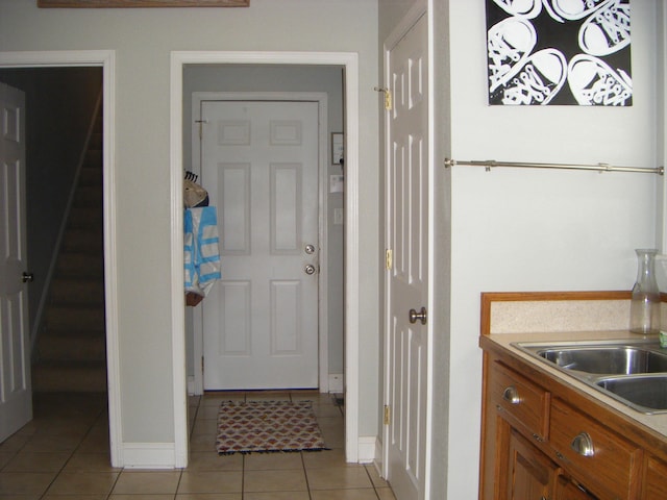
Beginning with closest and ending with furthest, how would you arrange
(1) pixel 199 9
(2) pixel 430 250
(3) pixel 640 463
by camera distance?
(3) pixel 640 463 → (2) pixel 430 250 → (1) pixel 199 9

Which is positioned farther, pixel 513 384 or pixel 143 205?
pixel 143 205

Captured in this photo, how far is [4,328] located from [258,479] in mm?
1734

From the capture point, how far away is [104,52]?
304 cm

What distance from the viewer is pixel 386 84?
2.95 m

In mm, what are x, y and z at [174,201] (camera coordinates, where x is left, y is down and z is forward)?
(798, -243, 3102)

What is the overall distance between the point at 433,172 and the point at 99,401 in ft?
10.1

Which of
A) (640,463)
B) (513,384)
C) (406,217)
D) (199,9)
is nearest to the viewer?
(640,463)

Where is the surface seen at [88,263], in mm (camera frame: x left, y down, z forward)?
(2105, 112, 5301)

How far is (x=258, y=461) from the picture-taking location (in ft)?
10.7

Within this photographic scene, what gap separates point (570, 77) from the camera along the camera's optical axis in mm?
2043

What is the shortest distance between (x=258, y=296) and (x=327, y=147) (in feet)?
3.82

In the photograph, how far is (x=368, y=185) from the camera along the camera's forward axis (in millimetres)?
3180

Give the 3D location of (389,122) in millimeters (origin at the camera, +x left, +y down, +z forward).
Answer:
(-262, -599, 2902)

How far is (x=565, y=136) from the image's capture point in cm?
206

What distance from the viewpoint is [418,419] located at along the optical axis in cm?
243

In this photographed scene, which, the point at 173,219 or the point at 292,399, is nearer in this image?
the point at 173,219

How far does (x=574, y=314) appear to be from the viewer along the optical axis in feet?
6.84

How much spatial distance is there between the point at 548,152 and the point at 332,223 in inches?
96.1

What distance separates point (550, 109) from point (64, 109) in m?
4.78

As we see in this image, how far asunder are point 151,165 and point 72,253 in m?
2.78

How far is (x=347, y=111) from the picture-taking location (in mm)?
3133

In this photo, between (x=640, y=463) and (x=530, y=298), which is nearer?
(x=640, y=463)
